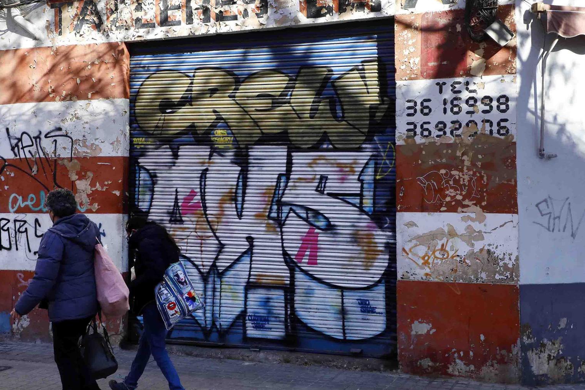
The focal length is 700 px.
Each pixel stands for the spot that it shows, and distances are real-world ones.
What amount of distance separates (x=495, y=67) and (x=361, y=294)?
8.87 feet

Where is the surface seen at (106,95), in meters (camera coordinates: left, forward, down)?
(2.23, 8.34, -1.20)

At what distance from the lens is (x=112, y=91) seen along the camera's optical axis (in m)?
8.32

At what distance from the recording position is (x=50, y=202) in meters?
5.54

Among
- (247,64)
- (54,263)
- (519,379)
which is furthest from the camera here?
(247,64)

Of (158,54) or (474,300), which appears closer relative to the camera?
(474,300)

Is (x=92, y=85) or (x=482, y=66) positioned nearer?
(x=482, y=66)

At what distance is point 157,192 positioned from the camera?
8299 millimetres

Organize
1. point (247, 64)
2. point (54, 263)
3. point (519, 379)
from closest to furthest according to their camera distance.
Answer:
point (54, 263)
point (519, 379)
point (247, 64)

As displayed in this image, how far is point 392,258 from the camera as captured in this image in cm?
735

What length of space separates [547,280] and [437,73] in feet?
7.56

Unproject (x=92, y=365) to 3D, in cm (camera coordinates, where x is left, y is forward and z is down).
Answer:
(156, 547, 133)

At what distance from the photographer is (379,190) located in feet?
24.3

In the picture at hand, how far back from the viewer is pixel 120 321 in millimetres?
8233

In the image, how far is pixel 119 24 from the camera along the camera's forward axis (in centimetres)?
830

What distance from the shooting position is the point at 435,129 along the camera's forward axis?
702 cm

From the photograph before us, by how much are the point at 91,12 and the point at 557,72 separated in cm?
538

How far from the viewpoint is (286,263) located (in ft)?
25.4

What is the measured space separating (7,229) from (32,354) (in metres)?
1.66

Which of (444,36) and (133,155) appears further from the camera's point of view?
(133,155)

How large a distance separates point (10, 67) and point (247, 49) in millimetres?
3153

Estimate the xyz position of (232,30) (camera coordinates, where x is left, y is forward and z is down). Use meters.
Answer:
(0.68, 7.83, -1.86)

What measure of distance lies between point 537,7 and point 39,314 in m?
6.59
